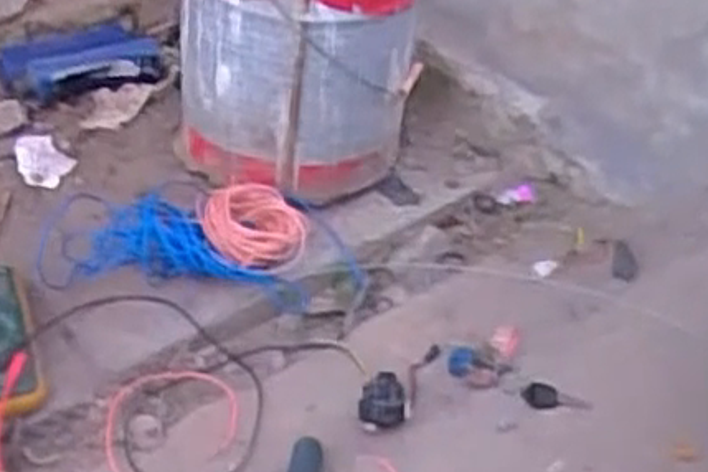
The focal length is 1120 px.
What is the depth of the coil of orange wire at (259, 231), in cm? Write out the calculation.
Opposite edges: (200, 226), (308, 226)
Actual span ~ 11.8 cm
Apparent span = 308 - 200 = 108 px
Depth = focal length * actual span / apparent span = 1120 * 11.8 / 108 = 122.4 cm
